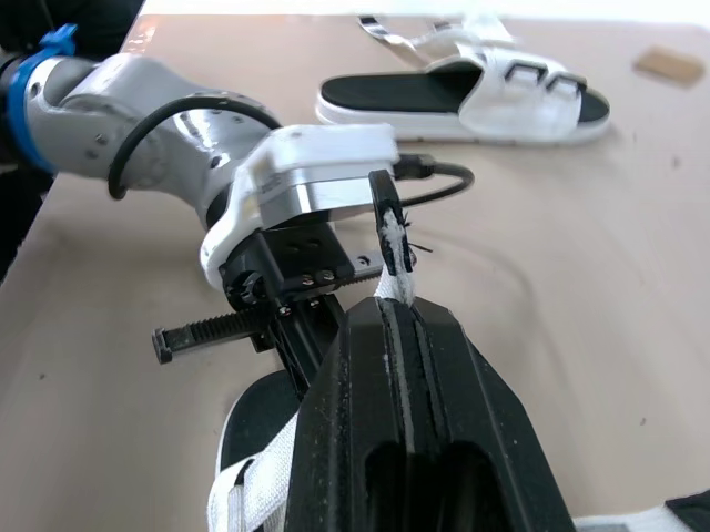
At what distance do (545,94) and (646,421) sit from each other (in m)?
0.25

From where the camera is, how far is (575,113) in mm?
352

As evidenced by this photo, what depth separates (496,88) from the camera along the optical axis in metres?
0.33

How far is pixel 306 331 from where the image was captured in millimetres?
180

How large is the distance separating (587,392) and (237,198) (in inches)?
7.62

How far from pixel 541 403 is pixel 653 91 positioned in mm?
460

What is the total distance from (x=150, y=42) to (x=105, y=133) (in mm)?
346

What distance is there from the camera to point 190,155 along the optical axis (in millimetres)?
207

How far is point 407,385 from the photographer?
0.06 m

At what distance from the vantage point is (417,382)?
6.4 cm

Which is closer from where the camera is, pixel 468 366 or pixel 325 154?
pixel 468 366

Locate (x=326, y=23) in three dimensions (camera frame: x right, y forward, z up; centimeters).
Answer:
(-3.6, 54.1, 30.7)

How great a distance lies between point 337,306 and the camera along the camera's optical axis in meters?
0.19

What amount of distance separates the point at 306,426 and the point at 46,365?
8.37 inches

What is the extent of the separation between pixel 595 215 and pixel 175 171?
0.29 meters

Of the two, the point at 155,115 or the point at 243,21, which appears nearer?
the point at 155,115

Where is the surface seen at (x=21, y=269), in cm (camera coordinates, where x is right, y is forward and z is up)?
(-19.8, 25.5, -0.1)

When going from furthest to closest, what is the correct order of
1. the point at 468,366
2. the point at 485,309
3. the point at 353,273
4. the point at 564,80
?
the point at 564,80 > the point at 485,309 > the point at 353,273 > the point at 468,366

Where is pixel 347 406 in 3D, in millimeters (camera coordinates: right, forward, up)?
(-1, 61, -20)

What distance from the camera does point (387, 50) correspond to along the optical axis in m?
0.49

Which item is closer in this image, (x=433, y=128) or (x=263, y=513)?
(x=263, y=513)

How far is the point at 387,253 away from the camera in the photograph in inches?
3.26

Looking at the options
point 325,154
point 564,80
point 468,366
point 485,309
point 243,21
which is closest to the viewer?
point 468,366
